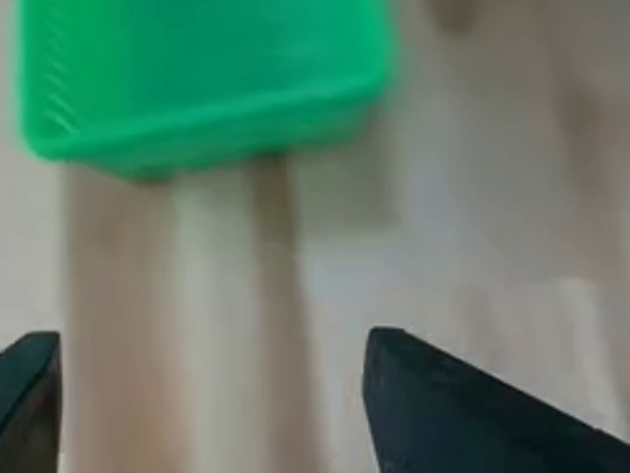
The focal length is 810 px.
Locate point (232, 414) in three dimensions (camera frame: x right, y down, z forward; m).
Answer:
(-0.028, 0.059, 0.269)

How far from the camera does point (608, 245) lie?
0.277 meters

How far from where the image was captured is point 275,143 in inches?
11.06

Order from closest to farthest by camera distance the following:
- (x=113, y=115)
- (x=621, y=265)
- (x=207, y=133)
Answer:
1. (x=207, y=133)
2. (x=621, y=265)
3. (x=113, y=115)

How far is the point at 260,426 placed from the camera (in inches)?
10.53

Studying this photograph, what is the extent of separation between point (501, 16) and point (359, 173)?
0.076 m

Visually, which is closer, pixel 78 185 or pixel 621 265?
pixel 621 265

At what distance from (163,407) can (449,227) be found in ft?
0.372

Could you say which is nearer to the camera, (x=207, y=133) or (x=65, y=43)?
(x=207, y=133)

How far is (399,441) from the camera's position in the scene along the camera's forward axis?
0.098 m

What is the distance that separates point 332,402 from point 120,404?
72 mm

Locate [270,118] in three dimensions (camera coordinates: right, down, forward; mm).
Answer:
(-14, -36, 248)

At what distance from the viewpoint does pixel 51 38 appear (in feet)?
0.871

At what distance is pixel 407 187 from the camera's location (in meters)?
0.288

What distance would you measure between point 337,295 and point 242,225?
4.2 centimetres

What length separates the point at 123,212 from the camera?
0.294 metres

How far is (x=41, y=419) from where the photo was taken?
0.085 m

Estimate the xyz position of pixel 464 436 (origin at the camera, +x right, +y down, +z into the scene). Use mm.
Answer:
(14, 20, 84)

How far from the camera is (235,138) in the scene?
0.262m

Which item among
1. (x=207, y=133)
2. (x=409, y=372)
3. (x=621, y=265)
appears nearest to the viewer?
(x=409, y=372)

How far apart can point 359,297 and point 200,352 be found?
0.187ft

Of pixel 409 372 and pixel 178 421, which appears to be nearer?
pixel 409 372

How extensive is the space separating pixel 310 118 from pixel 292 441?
10.4 centimetres
